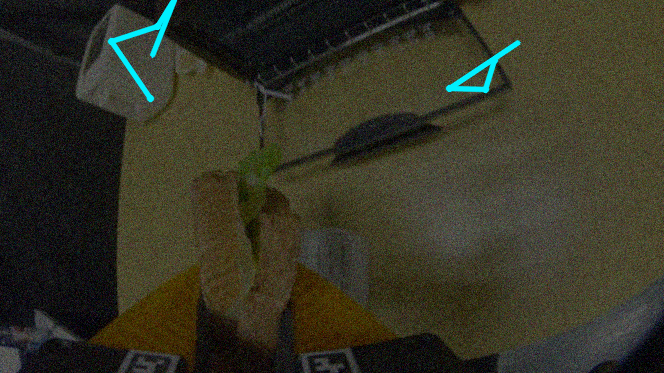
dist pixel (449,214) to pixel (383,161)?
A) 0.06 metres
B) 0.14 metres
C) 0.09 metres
C)

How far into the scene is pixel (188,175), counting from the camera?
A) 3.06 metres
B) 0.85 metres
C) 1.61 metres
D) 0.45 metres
D)

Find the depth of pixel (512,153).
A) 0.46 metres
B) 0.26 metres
B)

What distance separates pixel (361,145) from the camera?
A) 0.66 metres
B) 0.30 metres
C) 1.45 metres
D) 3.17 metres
B)

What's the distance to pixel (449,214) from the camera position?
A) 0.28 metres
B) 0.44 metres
A)

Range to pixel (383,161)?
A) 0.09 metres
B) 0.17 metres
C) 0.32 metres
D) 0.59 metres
C)

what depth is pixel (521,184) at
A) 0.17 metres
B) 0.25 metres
B)

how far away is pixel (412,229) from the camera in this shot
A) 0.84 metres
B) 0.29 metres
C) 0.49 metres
B)

